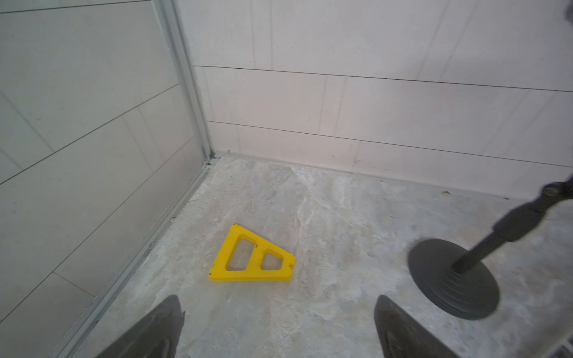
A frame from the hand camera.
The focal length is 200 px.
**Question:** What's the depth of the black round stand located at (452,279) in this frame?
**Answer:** 11.4 inches

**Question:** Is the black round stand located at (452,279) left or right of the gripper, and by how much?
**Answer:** 10.0 inches to the right

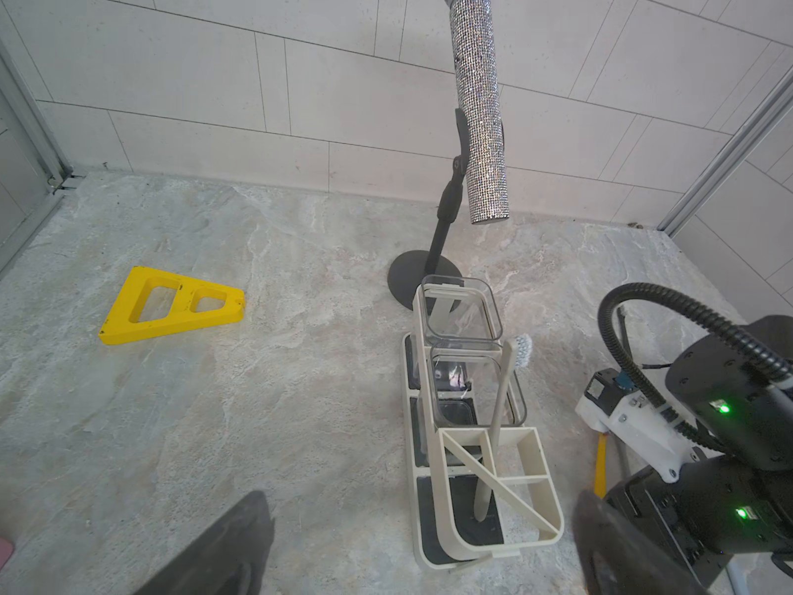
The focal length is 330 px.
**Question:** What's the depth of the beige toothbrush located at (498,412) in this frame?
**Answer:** 9.5 inches

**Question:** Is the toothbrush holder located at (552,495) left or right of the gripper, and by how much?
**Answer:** 3.5 inches to the right

